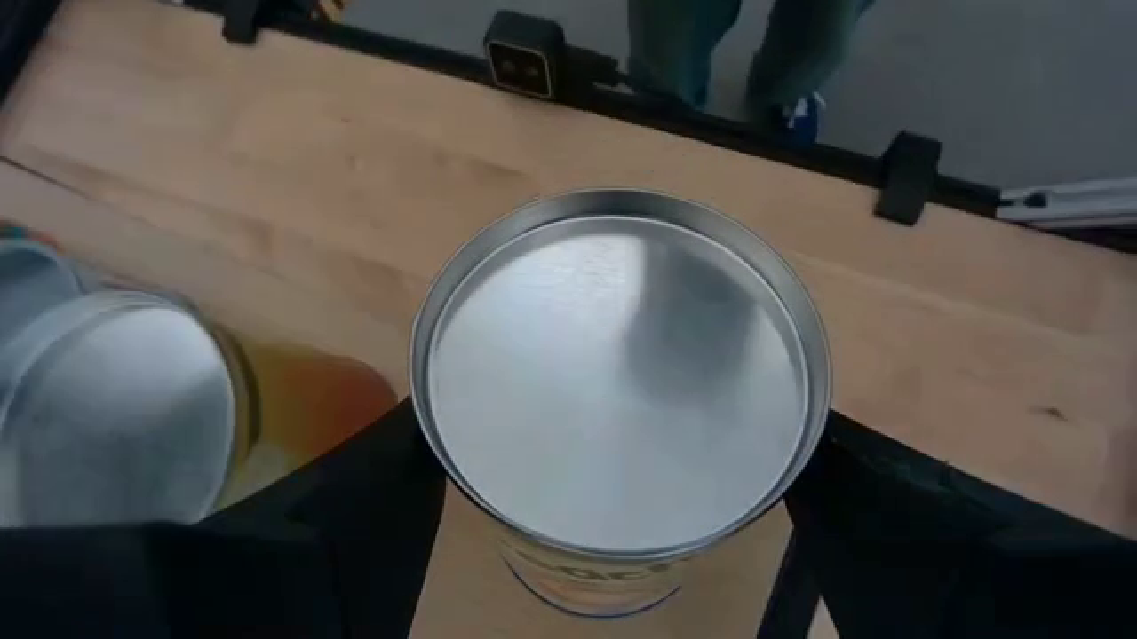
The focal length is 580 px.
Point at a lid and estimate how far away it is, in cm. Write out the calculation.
Pixel: (620, 386)
Endpoints: (468, 494), (781, 259)
Span in pixels = √((781 - 468)² + (494 - 259)²) = 391 px
Physical span ≈ 6.7 cm
Distance from the camera = focal length × physical span / span in pixels = 580 × 6.7 / 391 = 9.9 cm
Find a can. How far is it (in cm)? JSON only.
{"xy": [107, 418], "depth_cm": 13.7}
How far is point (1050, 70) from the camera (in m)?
1.197
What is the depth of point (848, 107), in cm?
123.6
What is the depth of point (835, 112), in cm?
123.6
